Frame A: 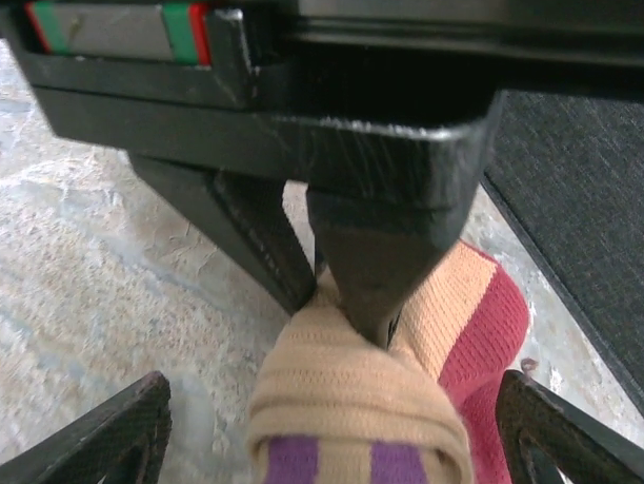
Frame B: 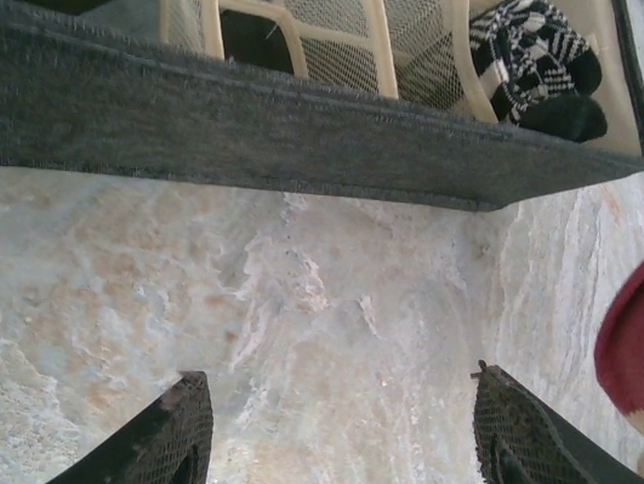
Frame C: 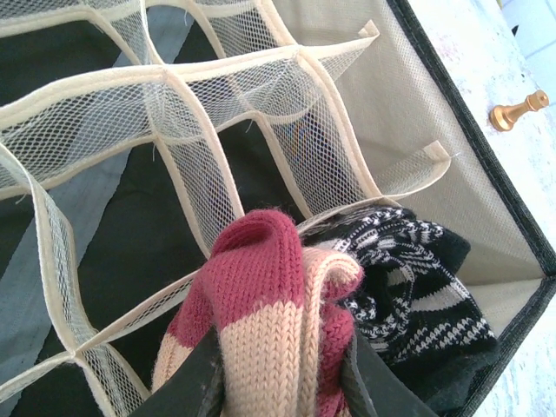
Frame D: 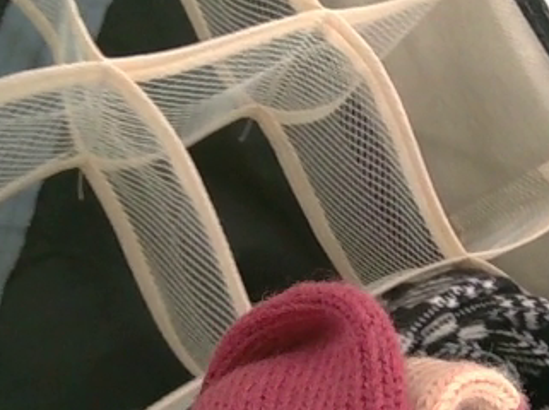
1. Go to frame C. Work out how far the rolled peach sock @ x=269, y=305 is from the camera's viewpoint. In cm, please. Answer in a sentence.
Along the camera's viewing axis, the rolled peach sock @ x=269, y=305 is 6.4 centimeters out.
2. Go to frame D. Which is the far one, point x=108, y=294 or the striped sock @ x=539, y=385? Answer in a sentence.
Of point x=108, y=294 and the striped sock @ x=539, y=385, the camera is farther from point x=108, y=294.
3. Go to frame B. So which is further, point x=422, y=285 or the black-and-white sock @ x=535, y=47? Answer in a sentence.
Measured from the camera, the farther of point x=422, y=285 and the black-and-white sock @ x=535, y=47 is point x=422, y=285.
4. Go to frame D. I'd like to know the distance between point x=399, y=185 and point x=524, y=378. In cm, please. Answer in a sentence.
The actual distance between point x=399, y=185 and point x=524, y=378 is close to 6.8 centimeters.
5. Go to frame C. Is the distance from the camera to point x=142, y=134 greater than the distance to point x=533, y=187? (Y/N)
N
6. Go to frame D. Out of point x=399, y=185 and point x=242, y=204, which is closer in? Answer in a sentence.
When point x=399, y=185 and point x=242, y=204 are compared by distance to the camera, the closer is point x=399, y=185.
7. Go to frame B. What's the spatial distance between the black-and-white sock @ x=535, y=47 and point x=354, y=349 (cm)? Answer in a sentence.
Measured in 3D, the distance from the black-and-white sock @ x=535, y=47 to point x=354, y=349 is 17.5 centimeters.
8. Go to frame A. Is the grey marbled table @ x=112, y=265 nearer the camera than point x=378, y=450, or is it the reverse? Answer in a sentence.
Looking at the grey marbled table @ x=112, y=265 and point x=378, y=450, what sits nearer the lens is point x=378, y=450.
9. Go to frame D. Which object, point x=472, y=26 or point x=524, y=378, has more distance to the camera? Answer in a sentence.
Checking point x=472, y=26 against point x=524, y=378, the farther from the camera turns out to be point x=472, y=26.
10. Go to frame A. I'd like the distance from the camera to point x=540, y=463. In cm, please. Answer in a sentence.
Point x=540, y=463 has a depth from the camera of 8.0 centimeters.
